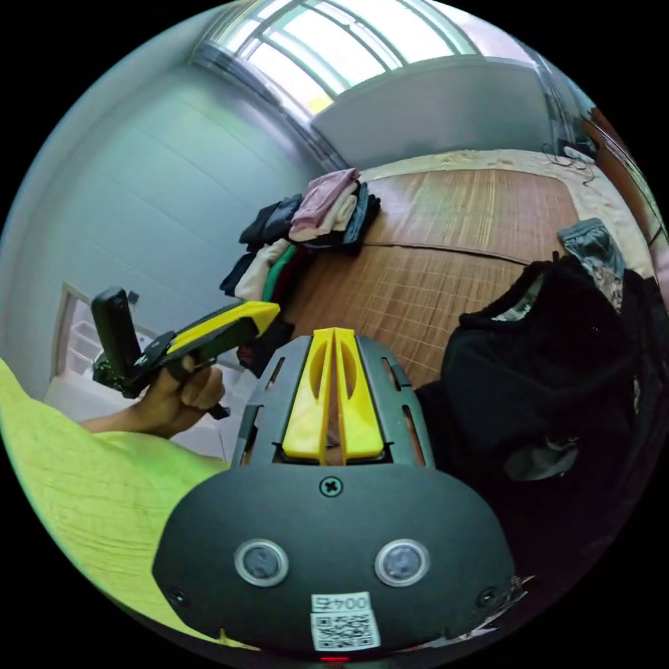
- Please tell me whether the spot at pixel 371,248 or the spot at pixel 374,425 is farther from the camera.
- the spot at pixel 371,248
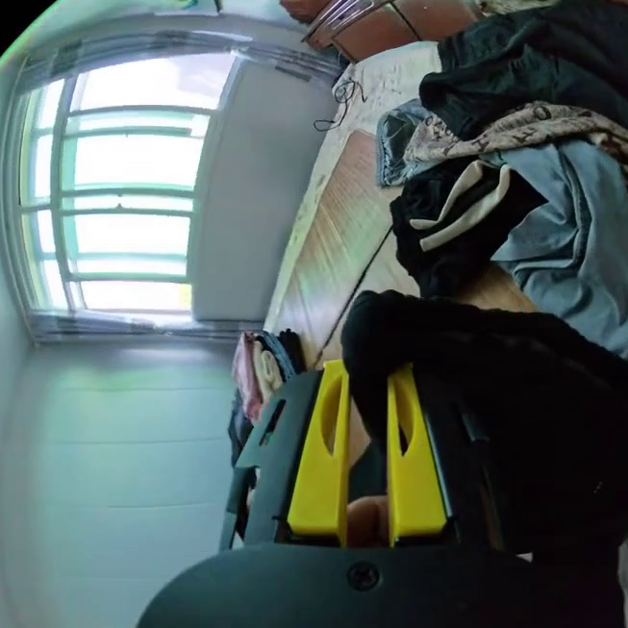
- Please tell me whether the spot at pixel 308,345 or the spot at pixel 226,470 is farther from the camera.
- the spot at pixel 226,470
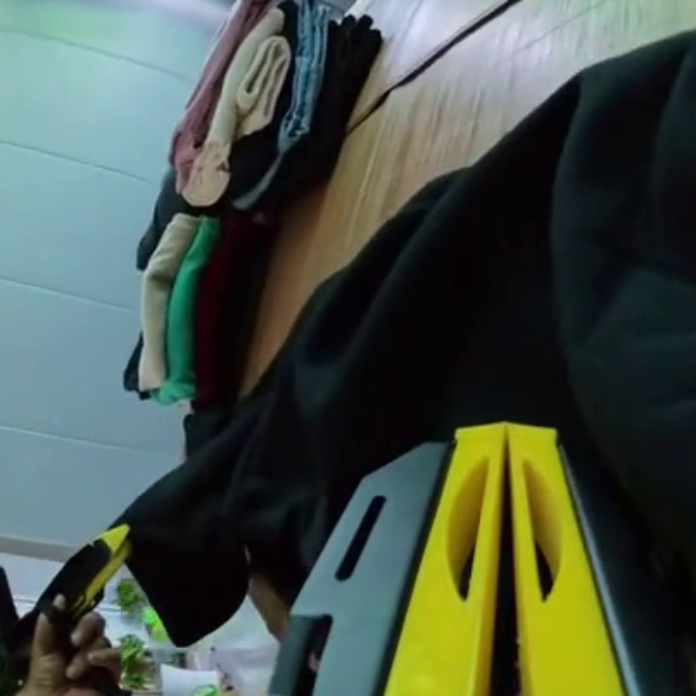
- Please tell me whether the spot at pixel 448,82 or the spot at pixel 399,107 is farther from the camera.
- the spot at pixel 399,107
